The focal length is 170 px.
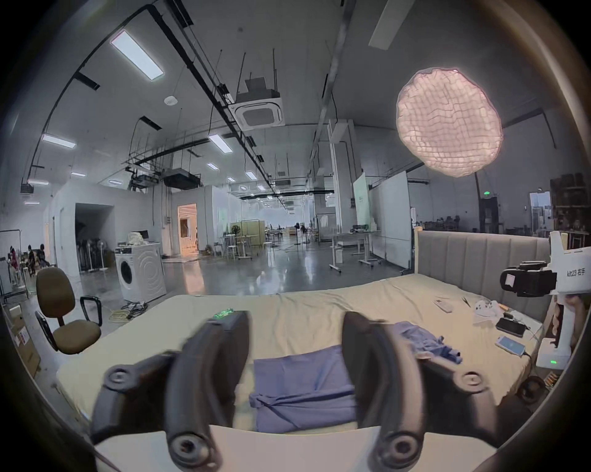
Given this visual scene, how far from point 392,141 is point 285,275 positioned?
7704mm

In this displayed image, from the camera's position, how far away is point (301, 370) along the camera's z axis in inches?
17.79

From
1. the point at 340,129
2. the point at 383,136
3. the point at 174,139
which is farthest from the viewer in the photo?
the point at 383,136

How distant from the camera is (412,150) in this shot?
1.134 m

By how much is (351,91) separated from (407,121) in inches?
196.50

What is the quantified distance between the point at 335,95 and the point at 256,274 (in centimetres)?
589.1

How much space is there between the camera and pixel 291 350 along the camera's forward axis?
1.836 ft

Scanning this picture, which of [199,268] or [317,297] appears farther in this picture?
[199,268]

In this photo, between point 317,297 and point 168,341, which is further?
point 317,297

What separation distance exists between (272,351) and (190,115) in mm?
6704

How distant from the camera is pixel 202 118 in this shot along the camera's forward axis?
176.76 inches

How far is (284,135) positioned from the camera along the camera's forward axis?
6661 millimetres

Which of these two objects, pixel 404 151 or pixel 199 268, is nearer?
pixel 199 268

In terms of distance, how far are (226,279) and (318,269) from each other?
1953mm

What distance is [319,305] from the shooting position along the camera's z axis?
37.19 inches

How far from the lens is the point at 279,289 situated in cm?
273.3

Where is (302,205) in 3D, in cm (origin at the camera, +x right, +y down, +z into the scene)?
(31.5, -142.0, 775.7)

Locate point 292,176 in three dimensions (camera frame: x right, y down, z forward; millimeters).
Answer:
(-137, -2960, 8275)

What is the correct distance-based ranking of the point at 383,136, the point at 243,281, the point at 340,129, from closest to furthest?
the point at 243,281, the point at 340,129, the point at 383,136

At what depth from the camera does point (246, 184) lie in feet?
24.846

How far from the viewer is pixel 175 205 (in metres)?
6.455

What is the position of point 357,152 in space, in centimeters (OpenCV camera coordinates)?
(237.7, -325.0, 602.3)

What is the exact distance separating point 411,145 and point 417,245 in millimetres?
832
